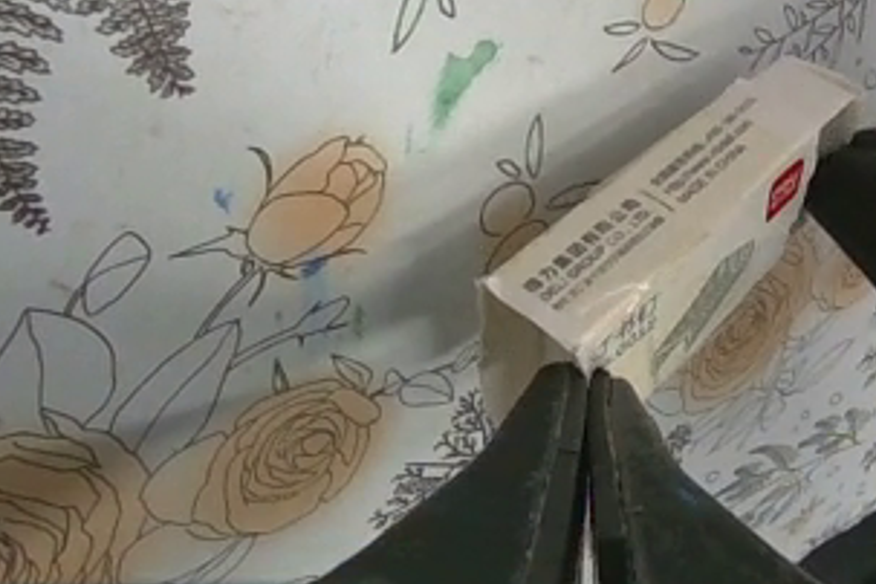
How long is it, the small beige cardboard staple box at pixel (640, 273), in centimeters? About 7.1 centimeters.
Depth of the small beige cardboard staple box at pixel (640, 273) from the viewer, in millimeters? About 144 millimeters.
